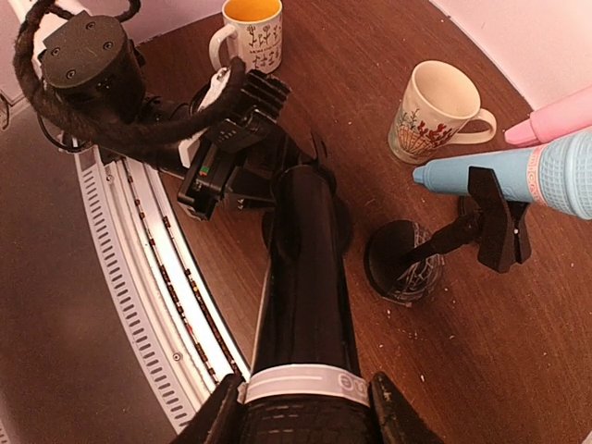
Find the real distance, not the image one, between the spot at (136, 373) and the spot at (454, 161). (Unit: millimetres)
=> About 426 millimetres.
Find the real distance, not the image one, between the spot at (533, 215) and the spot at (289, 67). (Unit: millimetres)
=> About 490 millimetres.
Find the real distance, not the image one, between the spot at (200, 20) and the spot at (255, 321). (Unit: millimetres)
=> About 568 millimetres.
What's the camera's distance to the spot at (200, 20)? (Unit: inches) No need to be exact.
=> It's 21 inches away.
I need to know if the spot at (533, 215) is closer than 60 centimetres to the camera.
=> yep
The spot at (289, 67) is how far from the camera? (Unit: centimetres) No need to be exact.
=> I'd estimate 49 centimetres.
